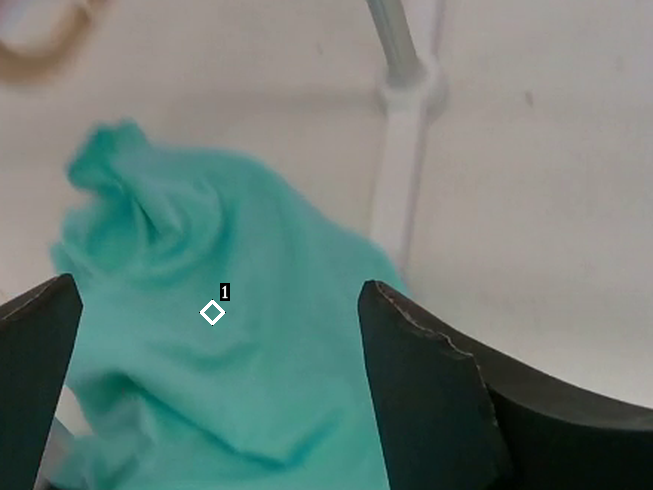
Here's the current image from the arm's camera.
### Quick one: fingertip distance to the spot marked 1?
roughly 31 centimeters

